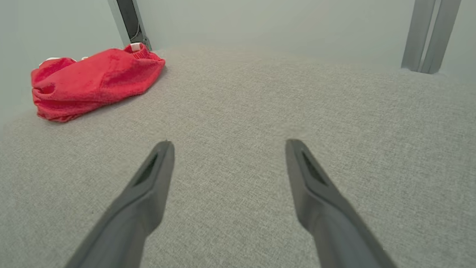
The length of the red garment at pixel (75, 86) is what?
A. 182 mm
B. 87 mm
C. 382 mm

A.

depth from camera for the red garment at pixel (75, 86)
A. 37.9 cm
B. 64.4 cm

A.

